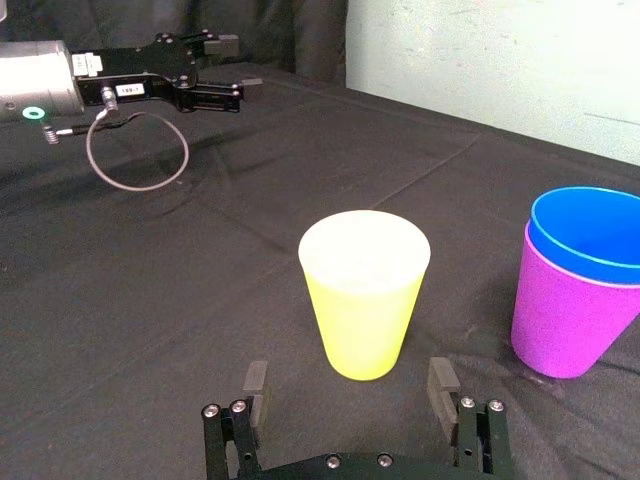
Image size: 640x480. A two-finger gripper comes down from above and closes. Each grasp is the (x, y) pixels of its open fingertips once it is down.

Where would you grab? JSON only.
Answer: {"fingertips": [[285, 289], [442, 293]]}

